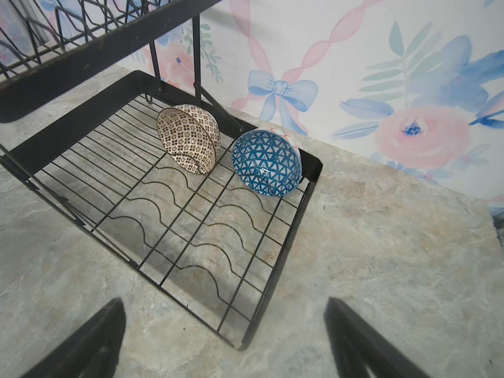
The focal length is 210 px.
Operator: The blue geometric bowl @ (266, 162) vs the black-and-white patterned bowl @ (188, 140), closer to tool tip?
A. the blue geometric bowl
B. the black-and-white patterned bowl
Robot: A
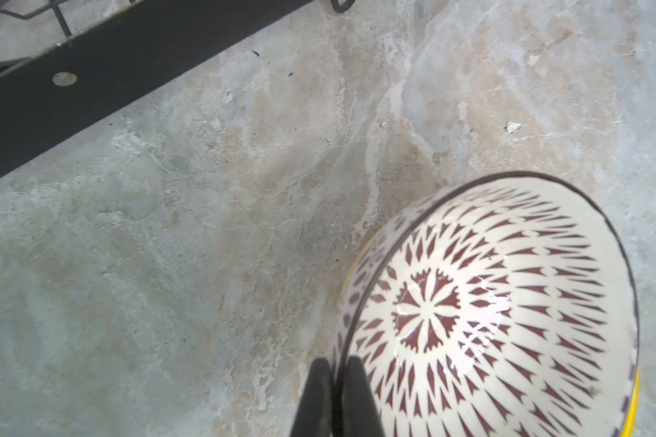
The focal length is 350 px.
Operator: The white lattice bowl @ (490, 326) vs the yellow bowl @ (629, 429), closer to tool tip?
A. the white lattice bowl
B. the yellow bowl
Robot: A
